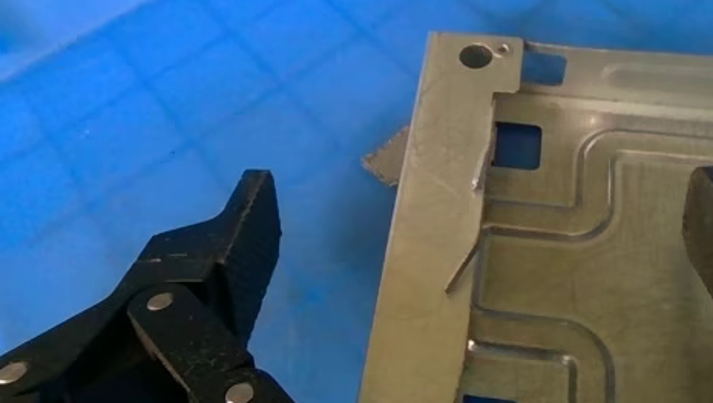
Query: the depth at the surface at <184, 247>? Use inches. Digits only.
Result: 5.2
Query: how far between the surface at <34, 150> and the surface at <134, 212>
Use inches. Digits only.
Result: 2.2
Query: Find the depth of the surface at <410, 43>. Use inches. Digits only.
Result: 10.0
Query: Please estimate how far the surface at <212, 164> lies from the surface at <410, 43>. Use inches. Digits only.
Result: 3.4
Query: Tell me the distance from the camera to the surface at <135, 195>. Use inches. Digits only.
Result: 9.3
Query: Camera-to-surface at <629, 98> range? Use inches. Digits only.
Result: 8.1
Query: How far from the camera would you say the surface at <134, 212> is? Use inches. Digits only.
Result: 9.2
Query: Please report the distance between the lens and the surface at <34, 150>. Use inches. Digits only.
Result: 10.2
